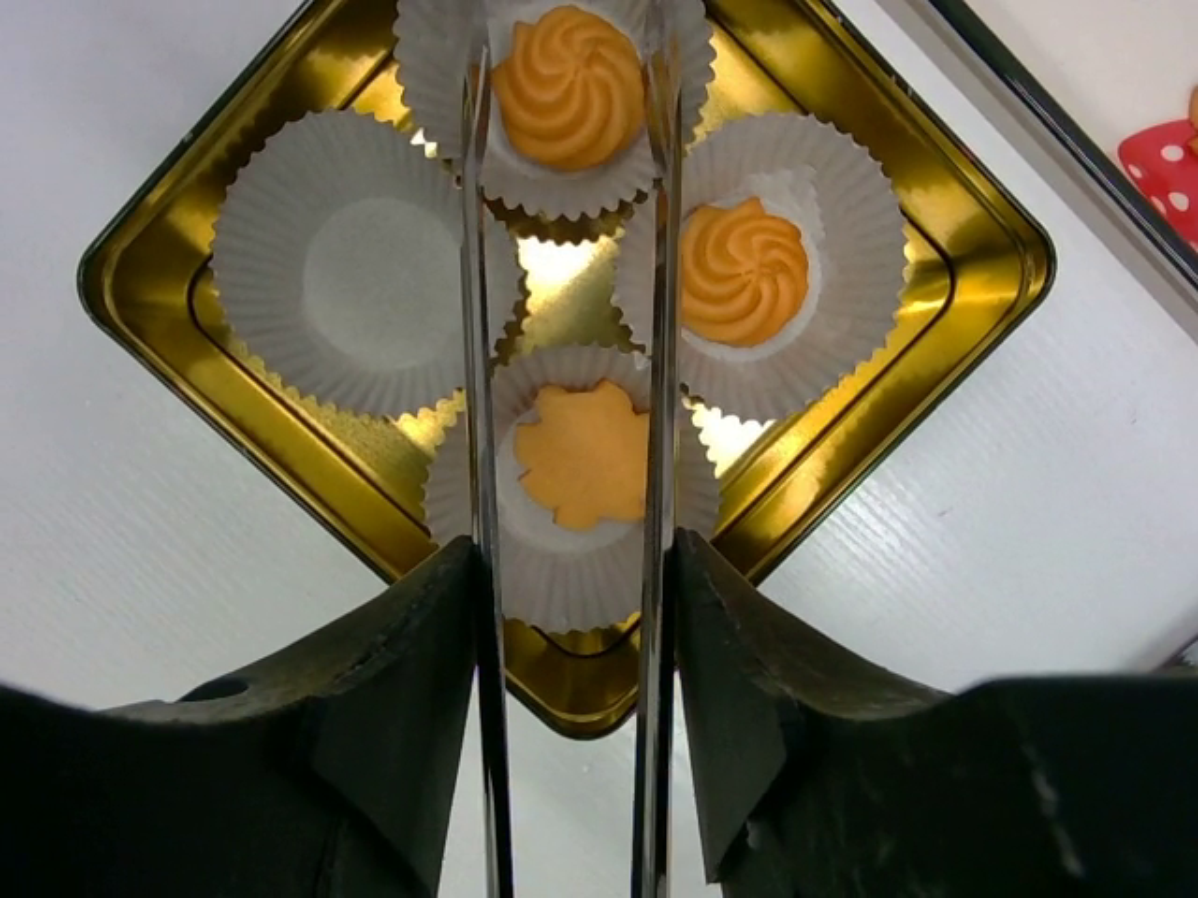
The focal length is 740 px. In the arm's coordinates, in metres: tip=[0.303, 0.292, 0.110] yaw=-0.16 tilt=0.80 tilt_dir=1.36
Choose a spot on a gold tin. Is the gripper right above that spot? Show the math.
Gold tin: pixel (188, 356)
Spot straight below the gripper: (575, 506)
Offset right in the image ~ -0.100 m
Offset up in the image ~ 0.044 m
Image right, in the arm's axes = (cos(yaw), sin(yaw)) = (cos(-0.16), sin(-0.16)) = (0.987, -0.159)
Image up, in the arm's axes = (-sin(yaw), cos(yaw)) = (0.159, 0.987)
Move = offset right * image right + offset up * image up = -0.100 * (0.987, -0.159) + 0.044 * (0.159, 0.987) = (-0.092, 0.059) m
Goal = tip + move = (0.303, 0.292) + (-0.092, 0.059) = (0.211, 0.351) m
Distance to move = sqrt((-0.092)**2 + 0.059**2) = 0.109 m
Lined up (within 0.02 m)? 0.109 >= 0.02, so no
